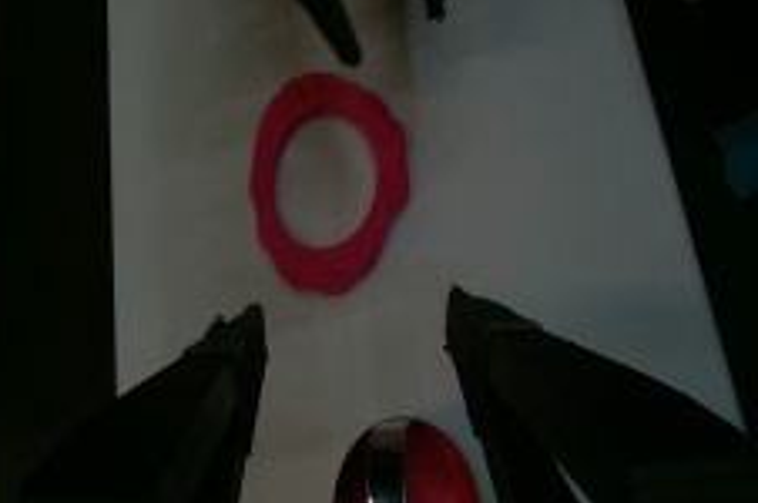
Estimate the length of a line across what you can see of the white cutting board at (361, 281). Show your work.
True size ≈ 25.2 cm
Edge pixels: (119, 349), (675, 194)
Apparent size = √((675 − 119)² + (349 − 194)²) = 577 px
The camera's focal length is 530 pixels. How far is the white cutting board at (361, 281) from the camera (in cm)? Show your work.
Distance = focal length × true size / apparent size = 530 × 25.2 / 577 = 23.1 cm
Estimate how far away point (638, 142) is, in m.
0.21
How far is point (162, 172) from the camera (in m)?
0.27
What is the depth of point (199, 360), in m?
0.11
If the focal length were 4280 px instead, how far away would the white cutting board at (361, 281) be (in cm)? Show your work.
Distance = focal length × true size / apparent size = 4280 × 25.2 / 577 = 186.9 cm
